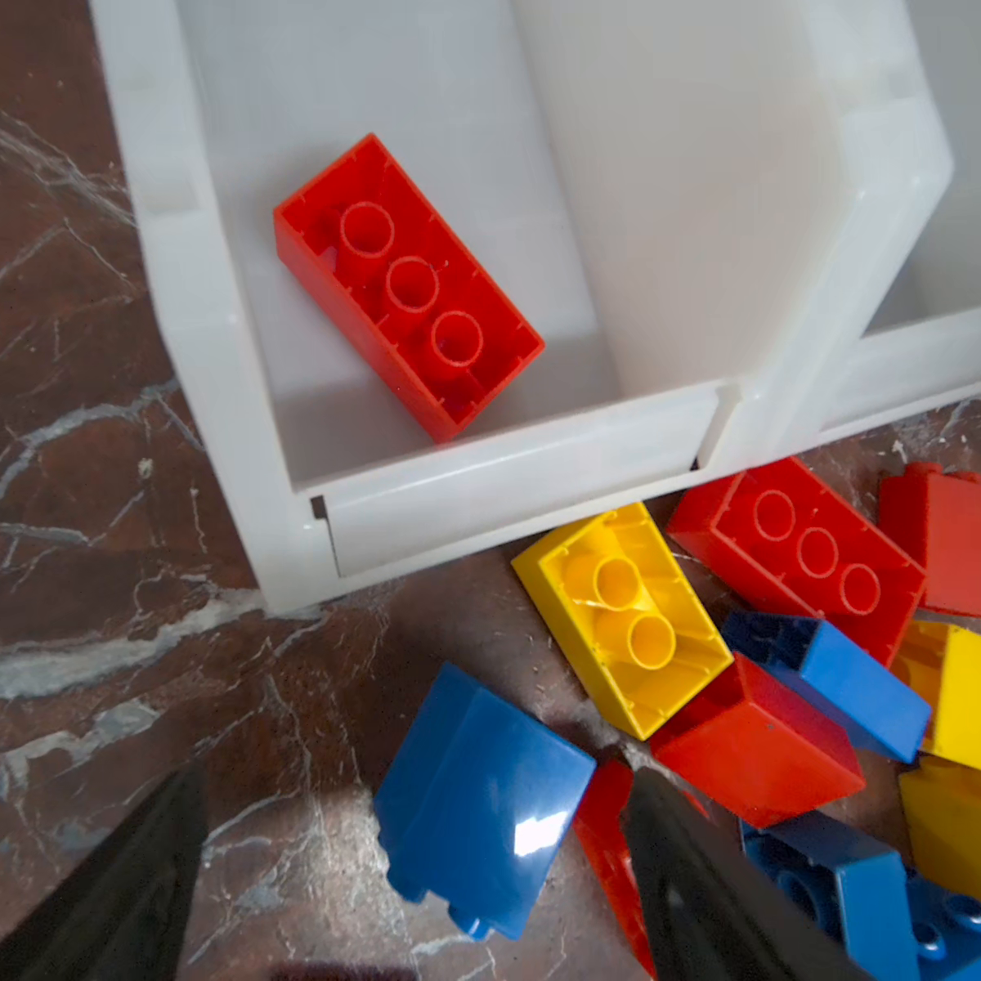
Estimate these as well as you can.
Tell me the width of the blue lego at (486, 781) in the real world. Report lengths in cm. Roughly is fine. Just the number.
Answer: 4
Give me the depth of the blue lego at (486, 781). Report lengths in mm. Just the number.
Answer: 118
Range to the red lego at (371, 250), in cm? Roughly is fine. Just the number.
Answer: 14
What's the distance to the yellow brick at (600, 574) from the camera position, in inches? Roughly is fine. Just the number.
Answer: 6
